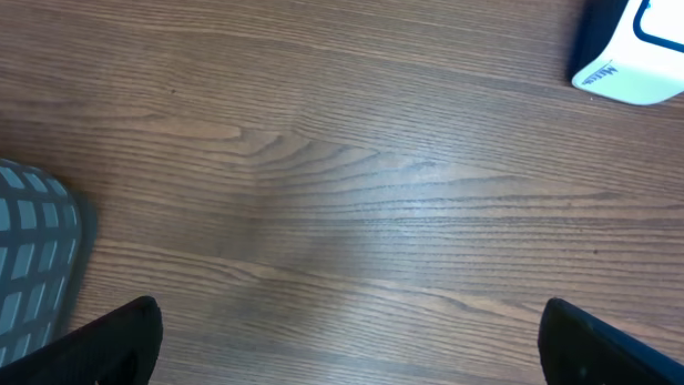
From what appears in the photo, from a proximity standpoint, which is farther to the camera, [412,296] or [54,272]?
[412,296]

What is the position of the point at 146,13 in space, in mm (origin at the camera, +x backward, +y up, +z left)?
(-346, 172, 188)

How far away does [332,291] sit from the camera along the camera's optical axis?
0.337 m

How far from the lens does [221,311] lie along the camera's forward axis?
0.333 m

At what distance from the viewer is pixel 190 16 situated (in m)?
0.347

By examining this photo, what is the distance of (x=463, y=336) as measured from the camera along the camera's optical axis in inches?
13.35

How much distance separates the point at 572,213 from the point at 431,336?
18.3 centimetres

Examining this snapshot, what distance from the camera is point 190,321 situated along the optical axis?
0.332 m

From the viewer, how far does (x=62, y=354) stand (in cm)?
6.5

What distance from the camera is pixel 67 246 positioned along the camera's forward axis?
27.9cm

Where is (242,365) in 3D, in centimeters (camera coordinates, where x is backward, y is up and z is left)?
(-33.1, -15.9, 9.2)

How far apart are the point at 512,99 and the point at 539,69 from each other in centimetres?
4.2

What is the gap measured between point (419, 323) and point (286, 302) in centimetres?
12.7

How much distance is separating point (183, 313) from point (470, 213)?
285 millimetres

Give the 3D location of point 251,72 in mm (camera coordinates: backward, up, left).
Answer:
(-346, 115, 87)

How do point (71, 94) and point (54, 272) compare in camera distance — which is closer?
point (54, 272)

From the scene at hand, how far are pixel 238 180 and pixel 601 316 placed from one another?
0.374 meters

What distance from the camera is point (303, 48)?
349mm

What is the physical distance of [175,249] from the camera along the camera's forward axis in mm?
335

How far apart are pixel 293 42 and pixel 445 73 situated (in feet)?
0.498
